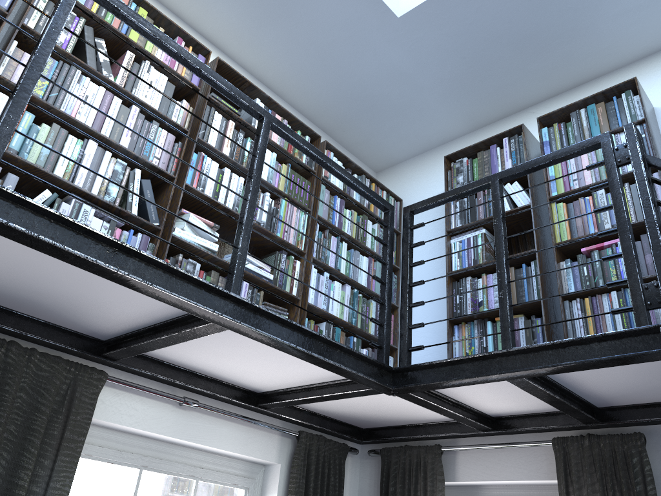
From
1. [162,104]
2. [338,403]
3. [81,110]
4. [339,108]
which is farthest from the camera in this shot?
[339,108]

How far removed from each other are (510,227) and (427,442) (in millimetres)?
1337

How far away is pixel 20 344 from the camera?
89.5 inches

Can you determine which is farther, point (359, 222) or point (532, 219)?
point (359, 222)

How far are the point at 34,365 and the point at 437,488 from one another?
6.80 feet

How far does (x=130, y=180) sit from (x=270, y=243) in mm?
902

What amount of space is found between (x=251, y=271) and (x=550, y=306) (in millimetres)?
1539

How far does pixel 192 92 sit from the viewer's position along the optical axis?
3035 millimetres

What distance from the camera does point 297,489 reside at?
2983mm

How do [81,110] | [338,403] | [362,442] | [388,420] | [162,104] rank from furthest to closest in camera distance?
1. [362,442]
2. [388,420]
3. [338,403]
4. [162,104]
5. [81,110]

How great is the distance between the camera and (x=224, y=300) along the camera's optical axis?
1924mm

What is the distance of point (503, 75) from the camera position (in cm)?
364

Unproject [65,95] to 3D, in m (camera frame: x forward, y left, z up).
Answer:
(2.44, 1.13, 0.55)

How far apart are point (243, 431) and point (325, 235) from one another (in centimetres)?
123

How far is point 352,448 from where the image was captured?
339cm

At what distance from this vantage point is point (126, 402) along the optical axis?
2.53m

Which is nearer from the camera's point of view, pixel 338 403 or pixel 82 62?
pixel 82 62

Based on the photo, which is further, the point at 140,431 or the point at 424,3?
the point at 424,3

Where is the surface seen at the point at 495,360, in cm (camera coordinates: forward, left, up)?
(220, -63, -52)

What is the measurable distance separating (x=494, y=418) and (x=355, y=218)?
4.90 feet

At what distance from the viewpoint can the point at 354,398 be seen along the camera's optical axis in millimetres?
2923

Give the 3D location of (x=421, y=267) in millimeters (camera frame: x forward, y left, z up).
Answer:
(3890, -617, -286)

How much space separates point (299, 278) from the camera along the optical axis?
322cm
